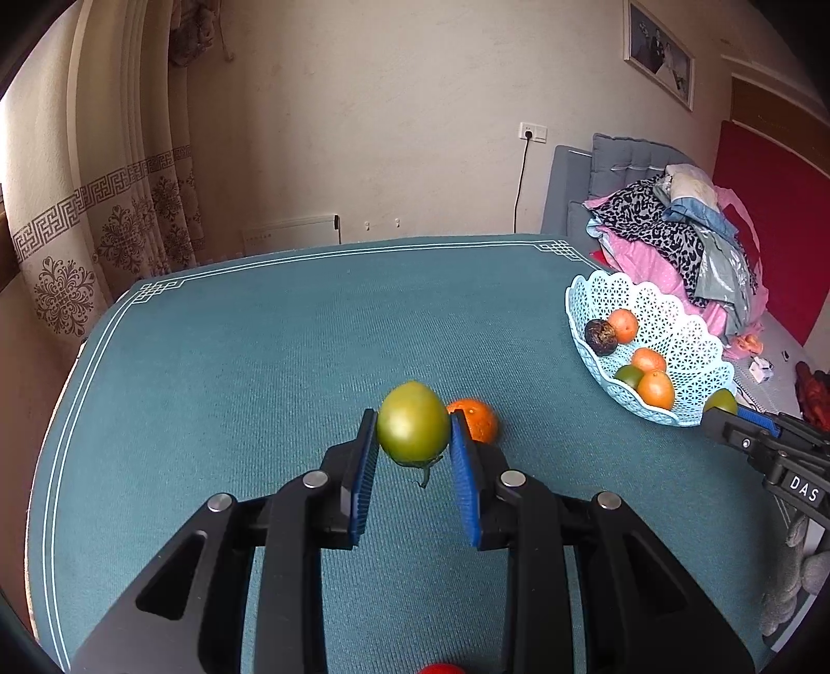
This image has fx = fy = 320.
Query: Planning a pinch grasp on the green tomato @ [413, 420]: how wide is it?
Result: I'd put it at 2.8 cm.
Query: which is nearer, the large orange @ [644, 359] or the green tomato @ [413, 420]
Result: The green tomato sits closer.
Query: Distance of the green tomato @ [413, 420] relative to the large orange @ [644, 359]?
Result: Roughly 26.7 cm in a straight line.
